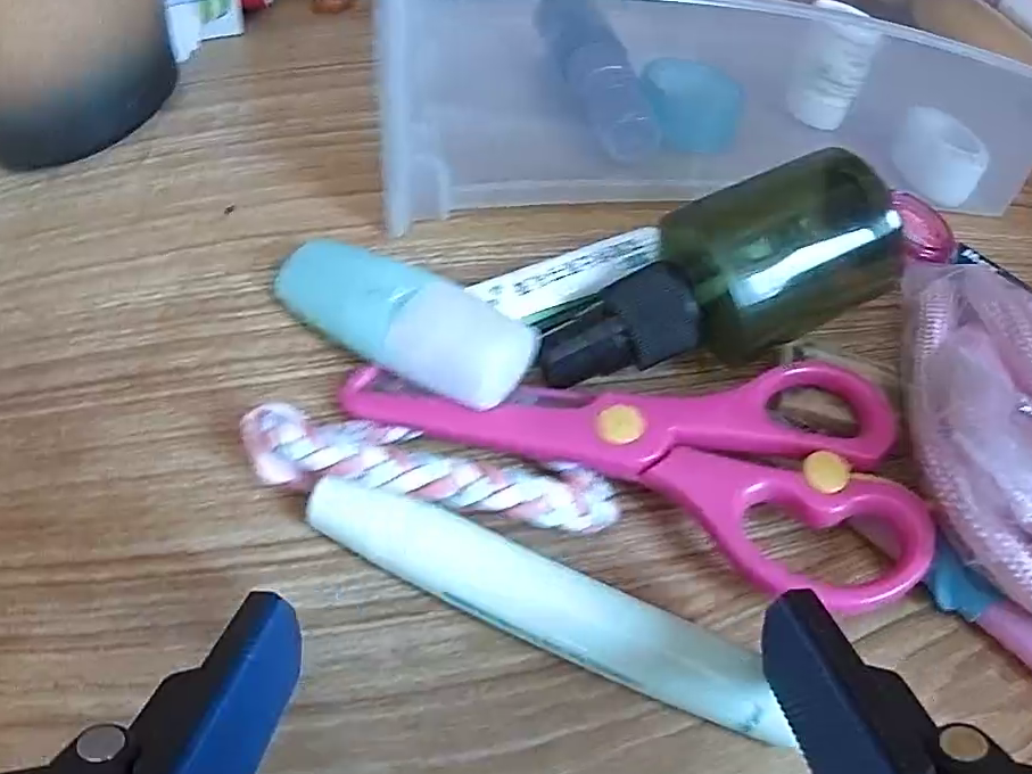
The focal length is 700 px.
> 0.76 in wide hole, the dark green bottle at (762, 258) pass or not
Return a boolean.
false
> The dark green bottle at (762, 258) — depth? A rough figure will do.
about 6 in
